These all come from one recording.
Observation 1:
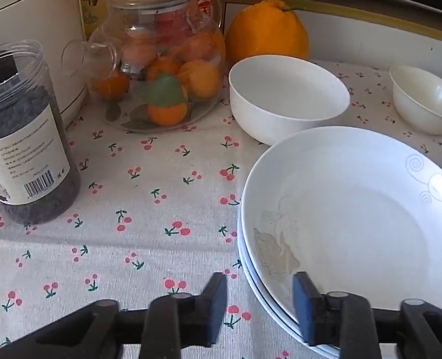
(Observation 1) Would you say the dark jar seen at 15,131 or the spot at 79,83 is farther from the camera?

the spot at 79,83

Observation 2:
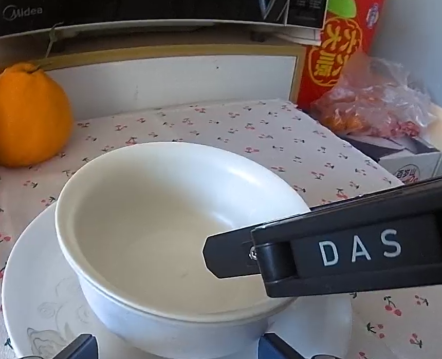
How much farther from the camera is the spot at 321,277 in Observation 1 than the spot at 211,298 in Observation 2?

3.8 centimetres

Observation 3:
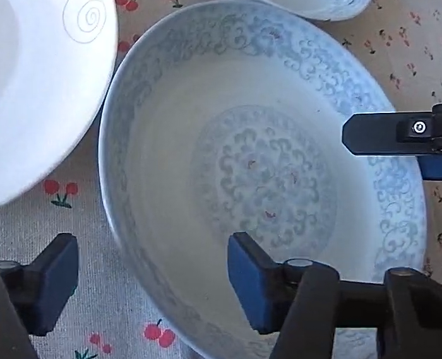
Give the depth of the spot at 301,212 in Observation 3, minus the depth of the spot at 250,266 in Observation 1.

5.1 centimetres

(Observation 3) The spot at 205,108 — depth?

21.6 centimetres

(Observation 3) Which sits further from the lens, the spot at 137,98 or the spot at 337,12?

the spot at 337,12

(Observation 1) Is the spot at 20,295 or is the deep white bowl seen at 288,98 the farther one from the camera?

the deep white bowl seen at 288,98

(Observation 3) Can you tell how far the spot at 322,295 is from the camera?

9.1 centimetres

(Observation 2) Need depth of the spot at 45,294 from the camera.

16.9 centimetres

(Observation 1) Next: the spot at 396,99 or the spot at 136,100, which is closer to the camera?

the spot at 136,100

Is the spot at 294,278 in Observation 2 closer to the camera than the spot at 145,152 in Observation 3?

yep

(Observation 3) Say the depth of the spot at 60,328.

16.0 centimetres

